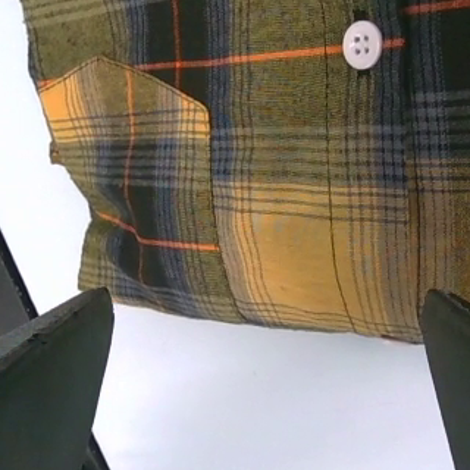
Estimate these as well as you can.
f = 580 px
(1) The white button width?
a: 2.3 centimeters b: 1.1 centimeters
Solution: b
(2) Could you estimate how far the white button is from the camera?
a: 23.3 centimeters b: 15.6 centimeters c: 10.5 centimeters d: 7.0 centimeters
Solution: b
